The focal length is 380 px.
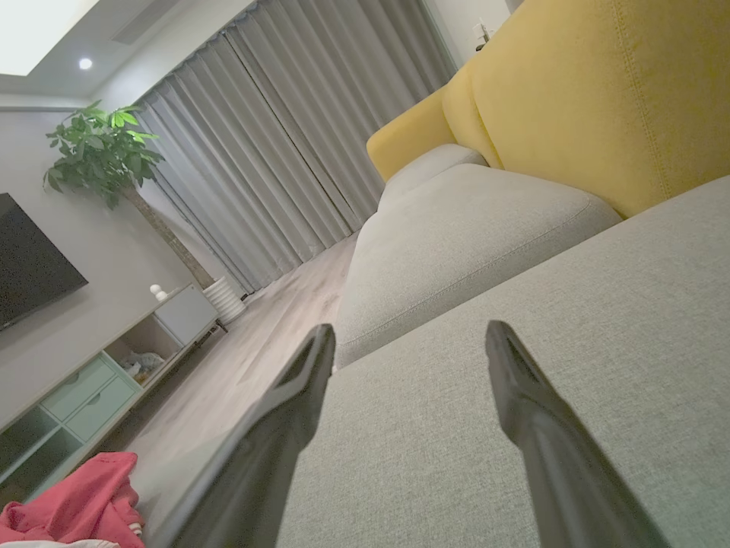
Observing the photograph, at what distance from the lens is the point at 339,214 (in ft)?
12.475

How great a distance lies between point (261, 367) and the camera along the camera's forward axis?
6.263ft

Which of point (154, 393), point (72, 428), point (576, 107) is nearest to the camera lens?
point (576, 107)

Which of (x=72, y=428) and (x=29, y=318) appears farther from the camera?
(x=29, y=318)

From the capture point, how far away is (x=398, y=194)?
1818mm

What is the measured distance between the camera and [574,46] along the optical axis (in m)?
0.526

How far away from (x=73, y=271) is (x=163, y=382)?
95.2 centimetres

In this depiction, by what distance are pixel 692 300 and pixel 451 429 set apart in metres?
0.198

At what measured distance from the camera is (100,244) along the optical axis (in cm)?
300.1

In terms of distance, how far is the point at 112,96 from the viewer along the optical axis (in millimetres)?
3624

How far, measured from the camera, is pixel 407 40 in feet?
10.571

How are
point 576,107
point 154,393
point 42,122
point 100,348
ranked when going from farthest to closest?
point 42,122 → point 154,393 → point 100,348 → point 576,107

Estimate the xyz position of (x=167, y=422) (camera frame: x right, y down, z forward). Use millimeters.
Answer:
(-1044, 792, 2033)

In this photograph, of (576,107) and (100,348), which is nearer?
(576,107)

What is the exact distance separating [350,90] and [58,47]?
2.129 m

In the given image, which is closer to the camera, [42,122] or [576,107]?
[576,107]

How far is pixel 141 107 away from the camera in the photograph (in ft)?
12.080

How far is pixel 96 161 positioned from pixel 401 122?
90.40 inches

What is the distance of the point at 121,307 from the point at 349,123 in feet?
7.736

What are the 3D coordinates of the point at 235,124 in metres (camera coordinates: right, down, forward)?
(-1.160, -1.346, 3.635)

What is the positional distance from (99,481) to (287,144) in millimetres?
3523

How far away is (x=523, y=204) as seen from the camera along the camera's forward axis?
68.5cm

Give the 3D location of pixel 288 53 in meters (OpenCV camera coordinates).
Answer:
(-0.635, -1.858, 3.381)
